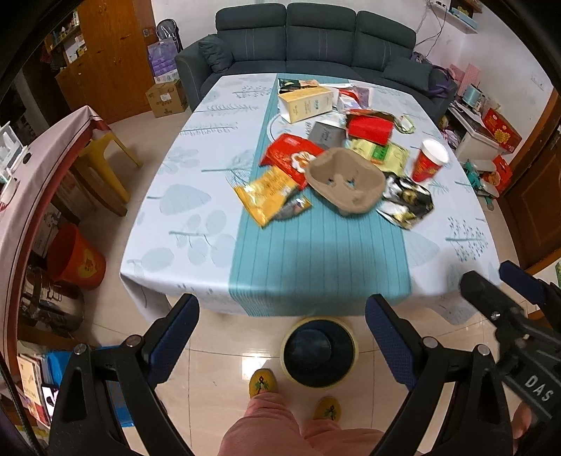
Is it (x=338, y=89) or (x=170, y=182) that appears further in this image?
(x=338, y=89)

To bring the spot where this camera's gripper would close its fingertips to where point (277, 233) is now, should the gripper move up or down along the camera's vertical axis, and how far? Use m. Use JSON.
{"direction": "up", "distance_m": 0.041}

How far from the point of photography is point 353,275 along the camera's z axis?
0.249 meters

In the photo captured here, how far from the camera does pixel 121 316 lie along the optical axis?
0.822 m

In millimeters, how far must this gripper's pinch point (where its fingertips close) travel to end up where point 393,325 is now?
72

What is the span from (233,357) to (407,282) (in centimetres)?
76.8

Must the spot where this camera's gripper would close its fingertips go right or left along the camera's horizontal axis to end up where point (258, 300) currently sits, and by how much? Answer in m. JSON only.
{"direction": "left", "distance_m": 0.026}

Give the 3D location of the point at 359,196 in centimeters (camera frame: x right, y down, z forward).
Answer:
(11.8, -6.0, 29.9)

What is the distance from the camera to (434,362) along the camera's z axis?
0.172 feet

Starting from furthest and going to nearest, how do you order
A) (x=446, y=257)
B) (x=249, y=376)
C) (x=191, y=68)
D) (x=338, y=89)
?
(x=191, y=68) → (x=249, y=376) → (x=338, y=89) → (x=446, y=257)

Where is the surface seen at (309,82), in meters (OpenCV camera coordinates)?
(0.073, -0.380, 0.427)

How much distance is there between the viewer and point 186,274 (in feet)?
0.821

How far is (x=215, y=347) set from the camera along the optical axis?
2.580 ft

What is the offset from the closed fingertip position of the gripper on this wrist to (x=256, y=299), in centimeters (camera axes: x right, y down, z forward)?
(-2.9, 4.2, 13.0)

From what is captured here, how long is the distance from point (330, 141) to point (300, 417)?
3.102 feet

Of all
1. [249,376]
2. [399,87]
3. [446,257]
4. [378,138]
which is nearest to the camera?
[446,257]

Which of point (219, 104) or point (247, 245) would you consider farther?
point (219, 104)

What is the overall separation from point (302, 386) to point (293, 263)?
1.578ft

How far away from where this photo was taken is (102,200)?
915mm

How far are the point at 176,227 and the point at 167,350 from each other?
0.241 metres

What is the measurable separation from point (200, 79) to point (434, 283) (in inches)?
64.17

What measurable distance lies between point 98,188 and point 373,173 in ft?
4.197

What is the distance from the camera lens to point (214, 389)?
70.3 centimetres

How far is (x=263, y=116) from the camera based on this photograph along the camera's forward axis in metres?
0.409

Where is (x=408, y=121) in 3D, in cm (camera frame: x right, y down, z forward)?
(30.6, -27.5, 39.1)

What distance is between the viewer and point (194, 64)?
3.295 ft

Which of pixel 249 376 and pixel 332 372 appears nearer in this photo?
pixel 332 372
